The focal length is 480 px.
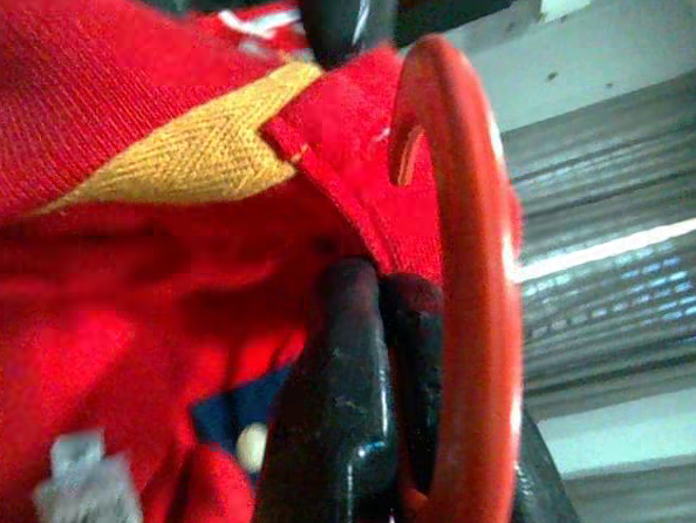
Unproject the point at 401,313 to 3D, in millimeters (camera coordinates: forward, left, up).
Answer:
(75, -8, -8)

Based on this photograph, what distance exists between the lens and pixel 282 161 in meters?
0.09

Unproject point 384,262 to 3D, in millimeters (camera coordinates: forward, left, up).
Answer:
(97, -7, 0)

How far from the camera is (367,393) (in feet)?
0.21

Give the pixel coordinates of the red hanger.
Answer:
[471, 300]

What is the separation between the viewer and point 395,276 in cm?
8.8

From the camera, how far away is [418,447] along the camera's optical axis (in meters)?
0.07

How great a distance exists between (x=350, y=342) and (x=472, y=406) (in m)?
0.02

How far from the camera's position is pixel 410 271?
97mm

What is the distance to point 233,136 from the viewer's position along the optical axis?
0.09m

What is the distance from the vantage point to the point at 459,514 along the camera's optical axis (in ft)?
0.22

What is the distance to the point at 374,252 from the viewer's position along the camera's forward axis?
0.320 feet
